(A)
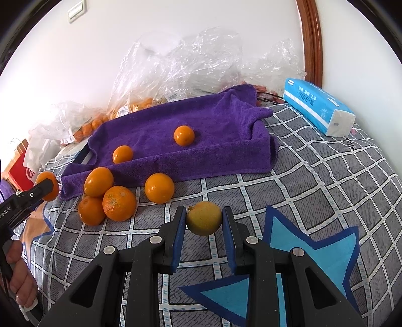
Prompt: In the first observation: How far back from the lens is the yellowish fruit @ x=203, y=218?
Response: It's about 0.107 m away.

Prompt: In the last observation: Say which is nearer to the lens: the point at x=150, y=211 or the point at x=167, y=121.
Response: The point at x=150, y=211 is the nearer one.

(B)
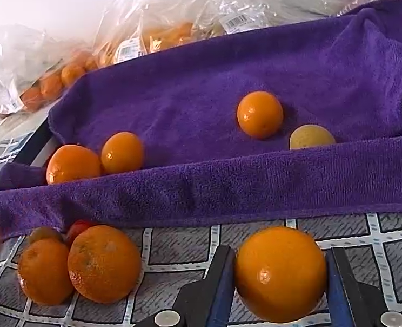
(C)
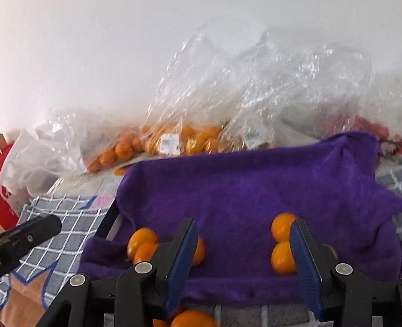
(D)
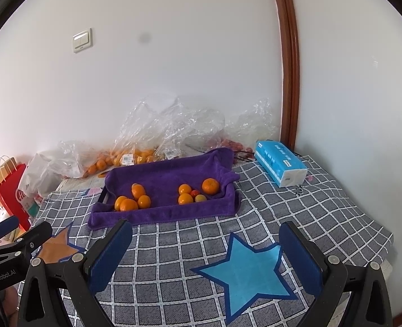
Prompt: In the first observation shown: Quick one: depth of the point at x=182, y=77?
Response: About 0.321 m from the camera.

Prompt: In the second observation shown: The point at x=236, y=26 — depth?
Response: The point at x=236, y=26 sits about 0.346 m away.

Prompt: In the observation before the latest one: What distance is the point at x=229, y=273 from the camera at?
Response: It's about 0.210 m away.

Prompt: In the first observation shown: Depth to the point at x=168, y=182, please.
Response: The point at x=168, y=182 sits about 0.161 m away.

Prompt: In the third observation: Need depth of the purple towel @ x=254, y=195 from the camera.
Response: Close to 0.294 m.

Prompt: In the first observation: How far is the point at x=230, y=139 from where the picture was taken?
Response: Roughly 0.227 m.

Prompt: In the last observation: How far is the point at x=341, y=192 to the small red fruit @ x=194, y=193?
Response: Roughly 0.434 m.

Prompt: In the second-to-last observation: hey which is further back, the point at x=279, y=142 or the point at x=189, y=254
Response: That's the point at x=279, y=142.

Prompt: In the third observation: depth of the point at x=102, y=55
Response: Looks like 0.471 m.

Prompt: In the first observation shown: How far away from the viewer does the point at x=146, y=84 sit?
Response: Its depth is about 0.371 m.

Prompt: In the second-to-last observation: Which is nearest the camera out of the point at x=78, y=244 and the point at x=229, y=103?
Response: It's the point at x=78, y=244.

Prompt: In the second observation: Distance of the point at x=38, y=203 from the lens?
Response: The camera is 0.216 m from the point at x=38, y=203.

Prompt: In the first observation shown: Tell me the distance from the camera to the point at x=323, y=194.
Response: The depth is 0.124 m.

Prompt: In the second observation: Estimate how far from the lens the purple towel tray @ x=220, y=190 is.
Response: Somewhere near 0.172 m.

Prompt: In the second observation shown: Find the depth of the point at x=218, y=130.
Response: I'd say 0.249 m.

